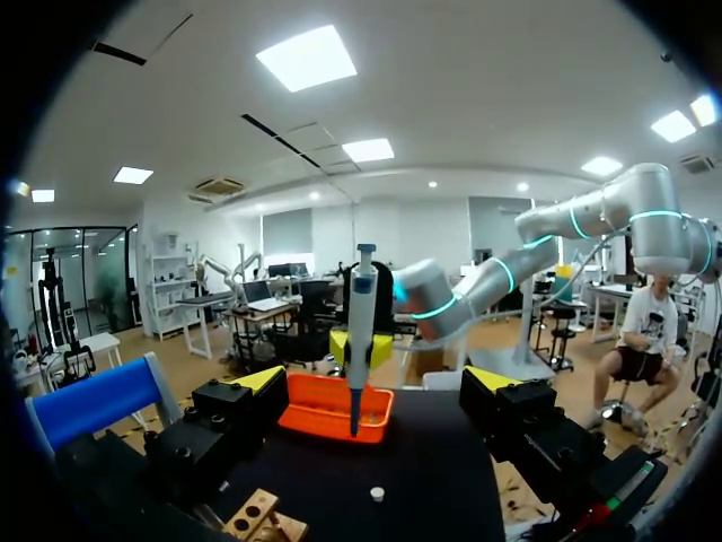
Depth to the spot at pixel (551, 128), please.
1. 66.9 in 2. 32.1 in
1
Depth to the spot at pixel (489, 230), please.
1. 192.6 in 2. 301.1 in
1
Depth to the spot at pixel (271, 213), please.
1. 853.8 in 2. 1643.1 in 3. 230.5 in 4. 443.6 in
3
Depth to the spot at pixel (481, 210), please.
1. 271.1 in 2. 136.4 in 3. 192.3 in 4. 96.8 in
3
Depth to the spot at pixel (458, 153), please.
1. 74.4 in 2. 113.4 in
2
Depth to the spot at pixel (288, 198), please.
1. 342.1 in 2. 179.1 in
2
